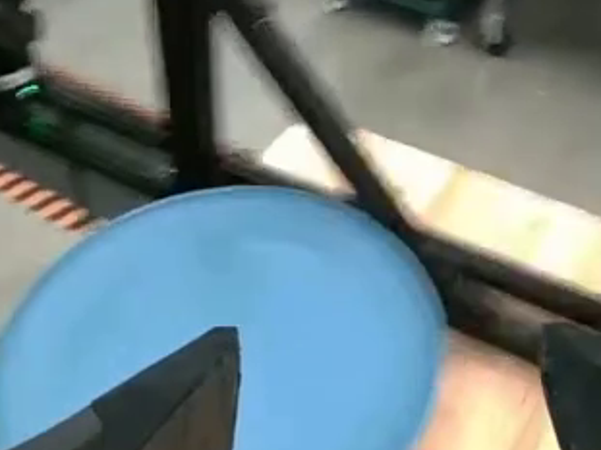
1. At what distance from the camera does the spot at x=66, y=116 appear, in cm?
61.1 cm
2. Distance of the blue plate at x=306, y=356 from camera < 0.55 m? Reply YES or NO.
YES
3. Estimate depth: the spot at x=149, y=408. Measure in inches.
2.9 in
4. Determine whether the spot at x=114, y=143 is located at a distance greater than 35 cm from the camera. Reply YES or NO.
YES
